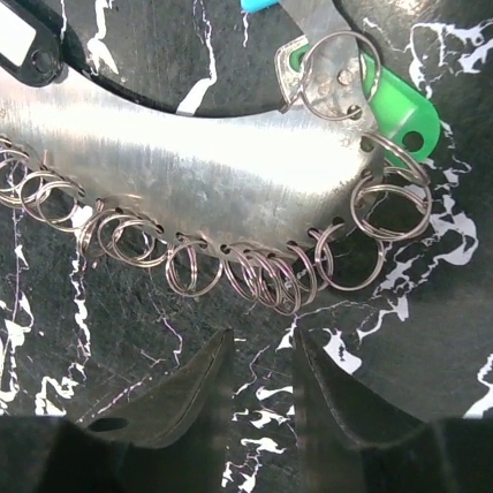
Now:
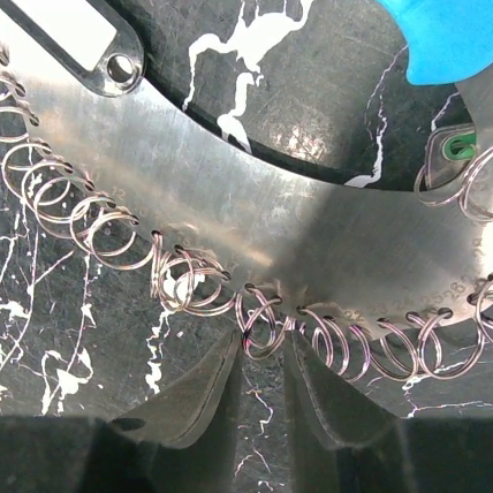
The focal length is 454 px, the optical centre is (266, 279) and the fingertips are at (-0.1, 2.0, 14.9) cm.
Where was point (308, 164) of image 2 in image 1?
[161, 75]
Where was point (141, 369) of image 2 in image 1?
[70, 308]
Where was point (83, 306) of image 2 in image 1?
[16, 248]
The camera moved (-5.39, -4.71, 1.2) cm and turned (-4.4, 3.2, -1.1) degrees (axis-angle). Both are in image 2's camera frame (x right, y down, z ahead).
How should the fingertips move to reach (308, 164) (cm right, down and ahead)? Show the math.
Match in image 1: (161, 75)
Lens distortion: small
With the camera's turn undone = (161, 75) rotated by (4.4, -3.2, 1.1) degrees = (134, 26)
Disparity in x = 134 - 308 = -174 px
Pixels from centre = 134 - 266 = -132 px
Depth = (focal length × move right - pixels from centre × move ahead) / disparity = (454 × (-5.39) - (-132) × 1.2) / (-174) = (-2447.06 - (-158.4)) / (-174) = -2288.66 / (-174) = 13.2 cm
Right of the camera = (x - centre x) × depth / focal length = (308 - 266) × 13.2 / 454 = 1.2 cm
Down from the camera = (y - centre y) × depth / focal length = (164 - 279) × 13.2 / 454 = -3.3 cm
Offset = (right, down, depth) - fingertips = (1.2, -3.3, 13.2) - (-0.1, 2.0, 14.9) = (1.3, -5.3, -1.7) cm
Between the fingers? no
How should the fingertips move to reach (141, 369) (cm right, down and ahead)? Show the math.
Match in image 1: (70, 308)
Lens distortion: small
With the camera's turn undone = (70, 308) rotated by (4.4, -3.2, 1.1) degrees = (39, 269)
Disparity in x = 39 - 141 = -102 px
Pixels from centre = 39 - 266 = -227 px
Depth = (focal length × move right - pixels from centre × move ahead) / disparity = (454 × (-5.39) - (-227) × 1.2) / (-102) = (-2447.06 - (-272.4)) / (-102) = -2174.66 / (-102) = 21.3 cm
Right of the camera = (x - centre x) × depth / focal length = (141 - 266) × 21.3 / 454 = -5.9 cm
Down from the camera = (y - centre y) × depth / focal length = (369 - 279) × 21.3 / 454 = 4.2 cm
Offset = (right, down, depth) - fingertips = (-5.9, 4.2, 21.3) - (-0.1, 2.0, 14.9) = (-5.8, 2.2, 6.4) cm
Between the fingers? no
